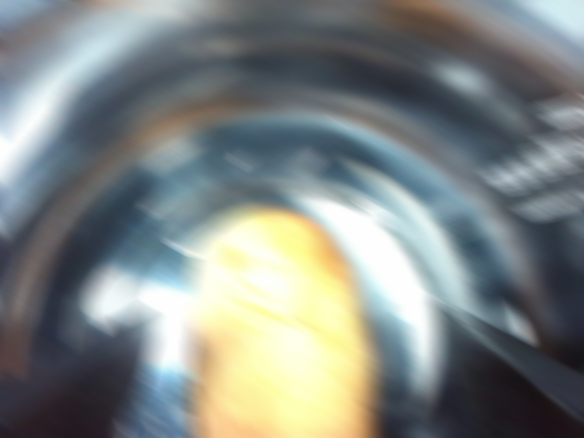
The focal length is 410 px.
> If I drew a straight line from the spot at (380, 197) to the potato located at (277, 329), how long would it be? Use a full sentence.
Going straight from the spot at (380, 197) to the potato located at (277, 329) covers 0.076 metres.
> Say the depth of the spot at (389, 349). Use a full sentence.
As far as I can tell, the spot at (389, 349) is 0.161 metres from the camera.
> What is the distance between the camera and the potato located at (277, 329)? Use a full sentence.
Along the camera's viewing axis, the potato located at (277, 329) is 0.100 metres out.
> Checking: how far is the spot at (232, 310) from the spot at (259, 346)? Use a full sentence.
distance from the spot at (232, 310) to the spot at (259, 346) is roughly 0.011 metres
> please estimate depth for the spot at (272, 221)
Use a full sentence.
Looking through the camera, the spot at (272, 221) is about 0.114 metres away.
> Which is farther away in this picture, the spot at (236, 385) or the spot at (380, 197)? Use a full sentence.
As for the spot at (236, 385) and the spot at (380, 197), the farther away is the spot at (380, 197).
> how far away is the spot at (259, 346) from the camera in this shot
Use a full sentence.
The distance between the camera and the spot at (259, 346) comes out to 0.100 metres.
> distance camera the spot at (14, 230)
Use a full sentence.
From where the picture was taken, the spot at (14, 230) is about 0.123 metres away.
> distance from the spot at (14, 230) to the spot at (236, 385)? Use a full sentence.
Between the spot at (14, 230) and the spot at (236, 385), the distance is 0.082 metres.
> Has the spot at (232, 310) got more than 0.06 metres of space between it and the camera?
yep
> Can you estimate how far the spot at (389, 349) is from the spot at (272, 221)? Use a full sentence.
The spot at (272, 221) and the spot at (389, 349) sit about 0.081 metres from each other.
